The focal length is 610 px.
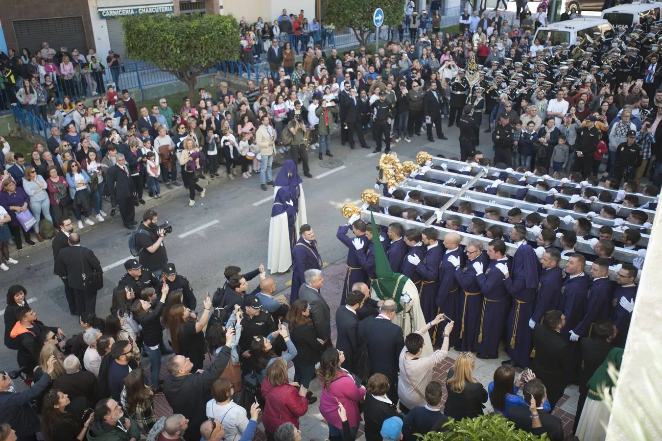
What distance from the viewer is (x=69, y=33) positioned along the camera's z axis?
18.8 meters

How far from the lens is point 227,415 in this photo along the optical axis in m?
5.38

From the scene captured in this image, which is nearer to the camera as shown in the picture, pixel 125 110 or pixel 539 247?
pixel 539 247

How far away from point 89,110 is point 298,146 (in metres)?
4.72

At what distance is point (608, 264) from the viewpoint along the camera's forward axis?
7121mm

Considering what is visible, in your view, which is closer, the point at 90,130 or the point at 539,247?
the point at 539,247

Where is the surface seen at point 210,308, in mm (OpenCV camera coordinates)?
(-1350, 983, 6848)

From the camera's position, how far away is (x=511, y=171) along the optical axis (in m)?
10.1

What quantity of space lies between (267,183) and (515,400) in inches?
368

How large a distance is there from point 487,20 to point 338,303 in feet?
67.2

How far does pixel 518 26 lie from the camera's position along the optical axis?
2752 cm

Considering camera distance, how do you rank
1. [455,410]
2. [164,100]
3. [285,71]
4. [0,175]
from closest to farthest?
1. [455,410]
2. [0,175]
3. [164,100]
4. [285,71]

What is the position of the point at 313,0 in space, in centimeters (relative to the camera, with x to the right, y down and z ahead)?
(-73, -919, 2556)

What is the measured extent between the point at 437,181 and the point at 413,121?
6.55 m

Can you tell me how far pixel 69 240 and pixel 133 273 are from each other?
1.44 meters

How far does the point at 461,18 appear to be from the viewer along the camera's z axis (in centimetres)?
2791

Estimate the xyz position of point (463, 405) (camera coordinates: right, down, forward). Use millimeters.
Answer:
(1210, 1689, 5594)

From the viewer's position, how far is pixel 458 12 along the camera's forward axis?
33.1 metres

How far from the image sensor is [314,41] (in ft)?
79.3

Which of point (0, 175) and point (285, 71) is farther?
point (285, 71)

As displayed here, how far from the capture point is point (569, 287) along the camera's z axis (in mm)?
7258

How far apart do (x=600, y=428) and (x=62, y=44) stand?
59.9 ft

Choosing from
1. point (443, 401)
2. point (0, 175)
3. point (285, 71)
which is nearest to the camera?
point (443, 401)
